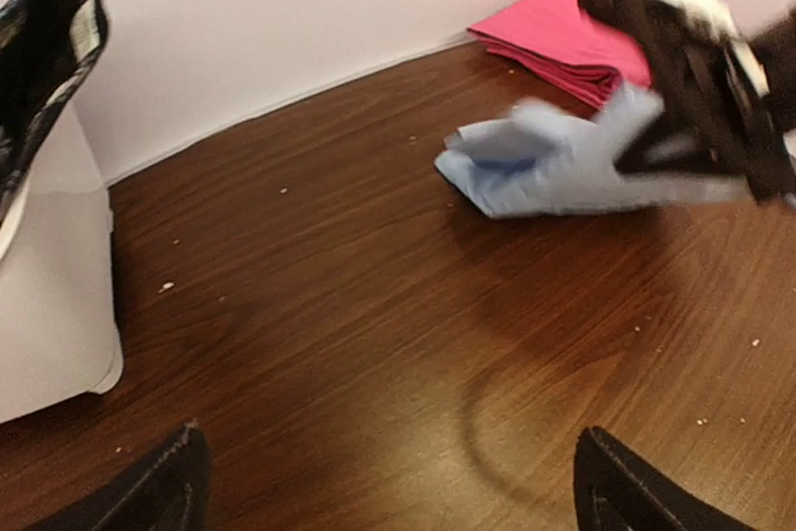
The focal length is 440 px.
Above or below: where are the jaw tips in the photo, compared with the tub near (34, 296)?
Below
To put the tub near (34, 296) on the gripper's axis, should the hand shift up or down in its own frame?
Down
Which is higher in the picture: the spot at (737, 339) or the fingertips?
The spot at (737, 339)
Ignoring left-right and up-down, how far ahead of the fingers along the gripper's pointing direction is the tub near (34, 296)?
3.4 inches
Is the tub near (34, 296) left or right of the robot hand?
Left
